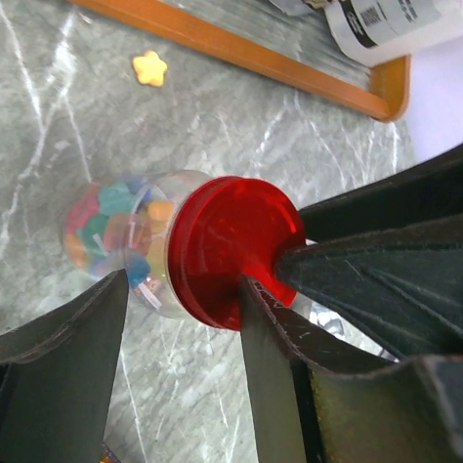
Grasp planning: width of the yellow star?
2.2 cm
